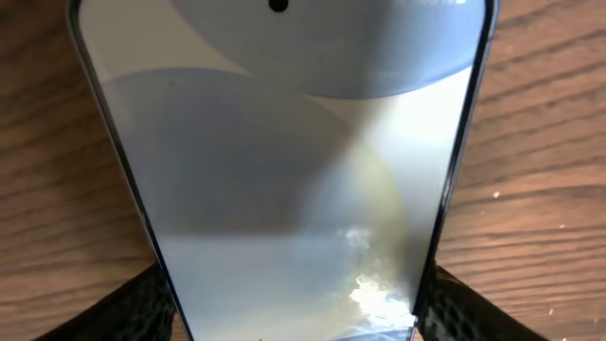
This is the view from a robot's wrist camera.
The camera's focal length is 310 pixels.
Input: To aim straight at the phone at (283, 142), how far up or down in the gripper's own frame should the gripper travel?
Output: Roughly 4.9 cm up.
Input: To get my fingers lined up with the phone at (283, 142), which way and how far do I move sideways?
Output: 0.3 cm to the left, roughly.
